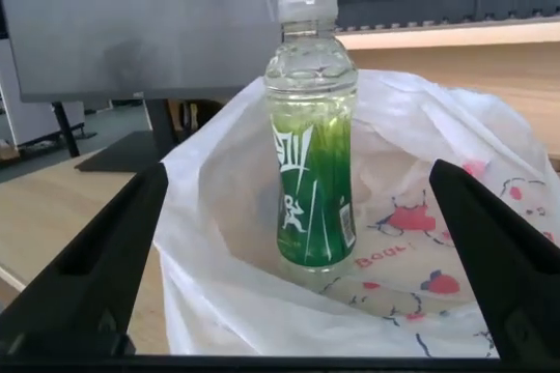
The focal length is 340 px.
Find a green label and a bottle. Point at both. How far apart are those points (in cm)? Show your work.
Green label: pixel (315, 219), depth ~ 27.2 cm
Bottle: pixel (311, 76), depth ~ 22.2 cm
Gap in the image plane ~ 9.9 cm
Depth gap = 27.2 - 22.2 = 5.0 cm
Total distance = sqrt(gap in the image plane**2 + depth gap**2) = sqrt(9.9**2 + 5.0**2) = 11.1 cm
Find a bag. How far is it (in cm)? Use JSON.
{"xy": [207, 223], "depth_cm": 25.7}
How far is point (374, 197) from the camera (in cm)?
39.4
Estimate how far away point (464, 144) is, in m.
0.33
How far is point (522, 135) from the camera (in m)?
0.29
